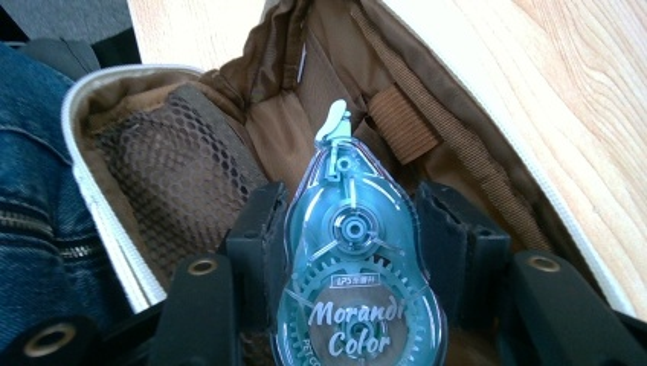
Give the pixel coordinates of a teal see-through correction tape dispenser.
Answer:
[351, 267]

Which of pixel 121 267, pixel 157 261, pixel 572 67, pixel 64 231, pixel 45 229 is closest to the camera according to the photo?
pixel 121 267

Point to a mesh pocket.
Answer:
(167, 183)

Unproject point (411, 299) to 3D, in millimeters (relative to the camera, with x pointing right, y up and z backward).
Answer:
(24, -32, -90)

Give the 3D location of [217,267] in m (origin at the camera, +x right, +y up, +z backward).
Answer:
(-0.021, -0.017, -0.067)

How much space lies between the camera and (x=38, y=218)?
0.479 ft

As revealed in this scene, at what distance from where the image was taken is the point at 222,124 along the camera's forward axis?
0.14 metres

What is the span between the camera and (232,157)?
0.434 ft

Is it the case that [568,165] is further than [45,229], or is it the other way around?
[568,165]

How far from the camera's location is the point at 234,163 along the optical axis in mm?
132

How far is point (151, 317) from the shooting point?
6.3cm

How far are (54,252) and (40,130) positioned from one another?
70 millimetres

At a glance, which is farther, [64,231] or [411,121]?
[64,231]

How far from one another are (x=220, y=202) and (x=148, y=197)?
0.03 metres

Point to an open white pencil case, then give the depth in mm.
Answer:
(98,206), 97 mm

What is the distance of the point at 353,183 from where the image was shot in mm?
96

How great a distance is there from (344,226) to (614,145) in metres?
0.21

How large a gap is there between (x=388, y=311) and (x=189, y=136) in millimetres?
95

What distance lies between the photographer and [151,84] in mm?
138

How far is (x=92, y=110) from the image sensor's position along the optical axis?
11.9cm
